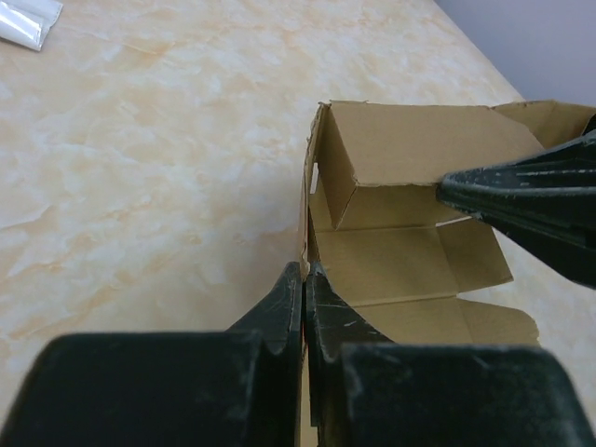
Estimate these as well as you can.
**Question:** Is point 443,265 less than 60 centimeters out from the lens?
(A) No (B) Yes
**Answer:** (B) Yes

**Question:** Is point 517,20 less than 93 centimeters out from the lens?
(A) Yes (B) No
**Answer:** (A) Yes

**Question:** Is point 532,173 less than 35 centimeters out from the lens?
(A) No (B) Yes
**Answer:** (B) Yes

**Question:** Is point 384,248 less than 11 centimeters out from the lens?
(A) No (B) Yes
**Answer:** (A) No

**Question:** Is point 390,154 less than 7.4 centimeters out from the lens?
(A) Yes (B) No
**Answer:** (B) No

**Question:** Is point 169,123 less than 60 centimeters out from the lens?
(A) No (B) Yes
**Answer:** (B) Yes

